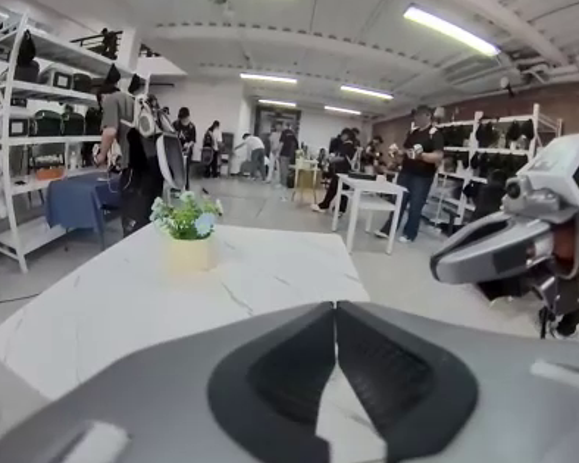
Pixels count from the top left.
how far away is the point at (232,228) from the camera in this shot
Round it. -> That's 82 cm.
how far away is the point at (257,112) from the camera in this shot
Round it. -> That's 455 cm.
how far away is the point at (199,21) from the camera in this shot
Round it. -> That's 238 cm.
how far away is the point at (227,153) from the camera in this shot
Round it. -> That's 501 cm.
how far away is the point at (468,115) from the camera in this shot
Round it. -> That's 274 cm.
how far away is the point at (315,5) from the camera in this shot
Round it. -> That's 181 cm.
